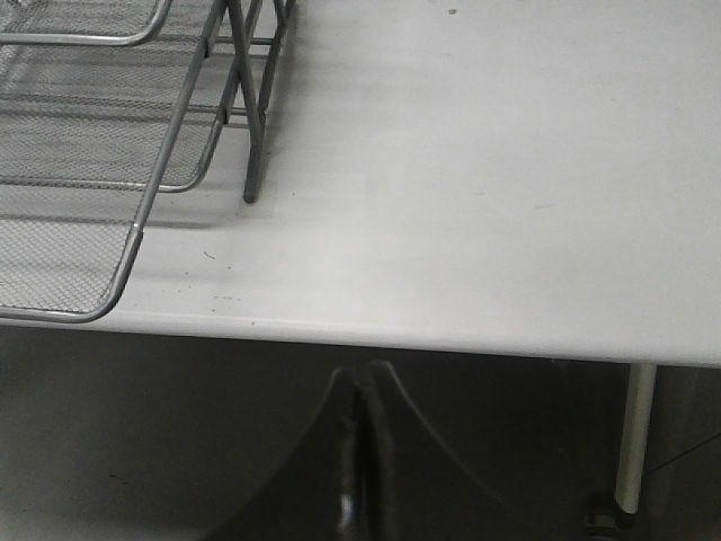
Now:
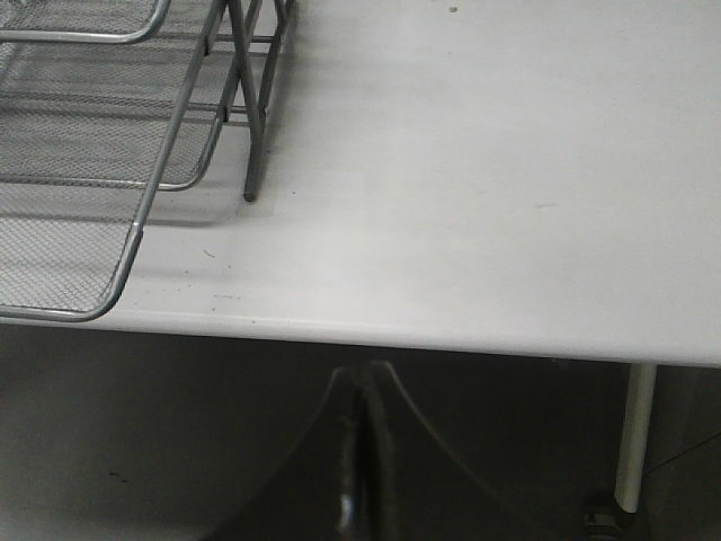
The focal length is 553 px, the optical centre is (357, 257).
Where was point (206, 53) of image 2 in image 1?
[206, 55]
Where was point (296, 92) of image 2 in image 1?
[296, 94]
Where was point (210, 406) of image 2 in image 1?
[209, 407]
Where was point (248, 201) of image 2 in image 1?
[248, 202]
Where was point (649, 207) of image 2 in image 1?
[648, 209]
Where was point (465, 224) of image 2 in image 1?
[465, 226]
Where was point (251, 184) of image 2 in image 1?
[251, 185]
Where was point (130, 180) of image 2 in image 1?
[130, 182]
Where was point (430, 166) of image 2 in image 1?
[430, 167]
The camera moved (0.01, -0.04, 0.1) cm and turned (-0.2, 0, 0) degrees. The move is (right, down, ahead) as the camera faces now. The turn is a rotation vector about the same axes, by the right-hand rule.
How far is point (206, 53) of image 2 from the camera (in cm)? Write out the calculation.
Match in image 1: (206, 55)
Lens distortion: small
Without the rotation = (206, 55) rotated by (0.2, 0, 0) degrees = (206, 53)
Shift in x = 206 - 206 = 0 px, too small to triangulate
Depth ≈ 36.3 cm
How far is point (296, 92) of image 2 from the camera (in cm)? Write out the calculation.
Match in image 1: (296, 94)
Lens distortion: small
Without the rotation = (296, 94) rotated by (0.2, 0, 0) degrees = (296, 92)
Shift in x = 296 - 296 = 0 px, too small to triangulate
Depth ≈ 53.0 cm
